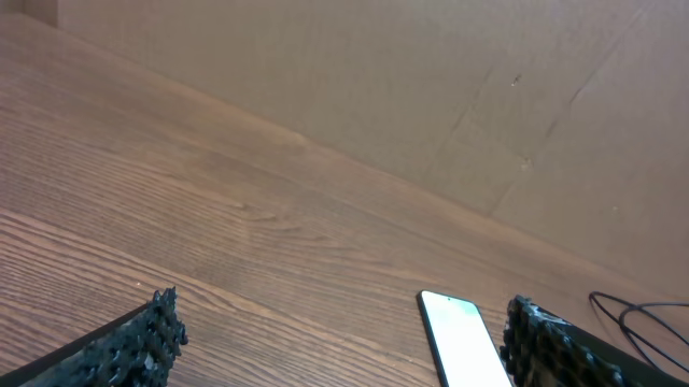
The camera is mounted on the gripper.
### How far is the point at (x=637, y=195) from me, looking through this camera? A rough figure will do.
Approximately 623 millimeters

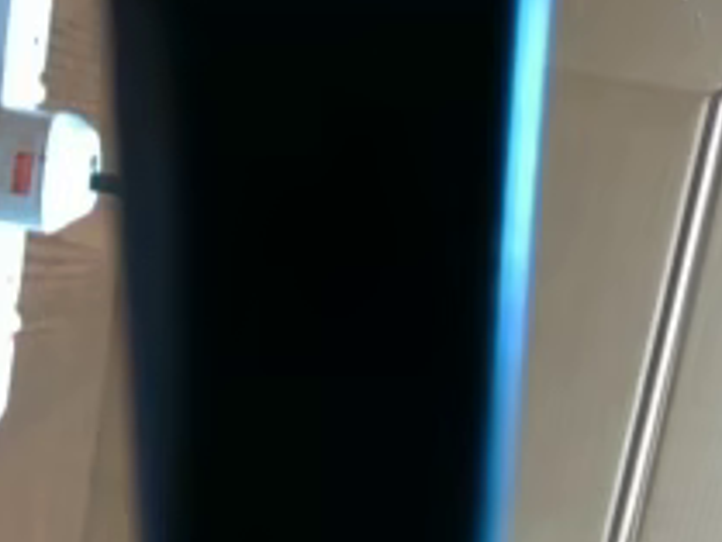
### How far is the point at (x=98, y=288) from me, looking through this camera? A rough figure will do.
Approximately 792 millimeters

